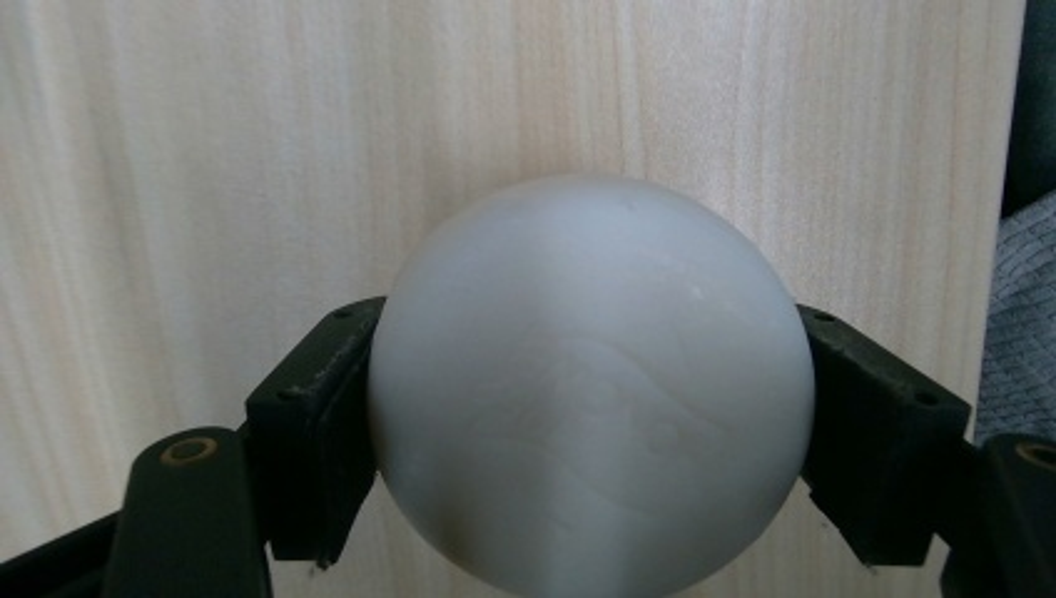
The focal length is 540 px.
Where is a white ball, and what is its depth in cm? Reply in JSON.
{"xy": [591, 374], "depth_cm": 6.8}
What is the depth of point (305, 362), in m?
0.074
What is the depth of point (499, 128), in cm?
11.4
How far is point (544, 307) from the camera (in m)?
0.068
